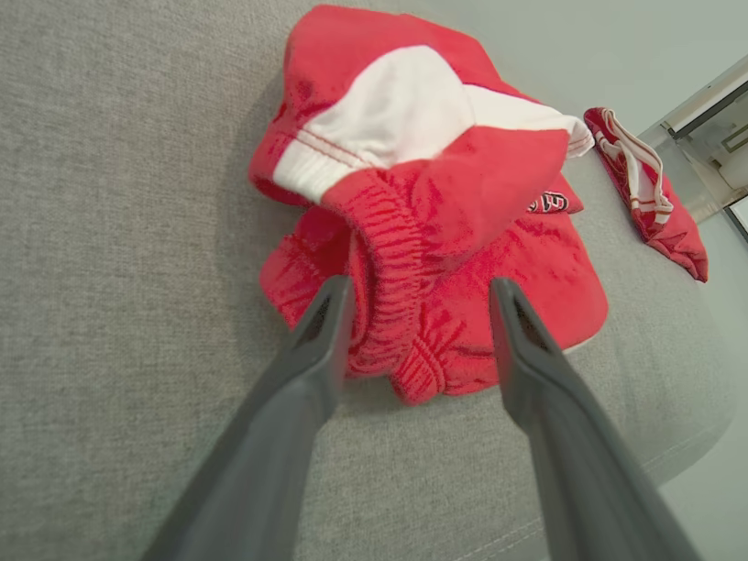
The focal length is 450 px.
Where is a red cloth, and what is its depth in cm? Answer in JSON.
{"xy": [666, 225], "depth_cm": 44.6}
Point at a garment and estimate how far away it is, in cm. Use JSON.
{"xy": [418, 152], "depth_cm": 14.8}
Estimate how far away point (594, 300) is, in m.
0.251
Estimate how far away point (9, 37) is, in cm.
13.3
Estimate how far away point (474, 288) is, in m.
0.180
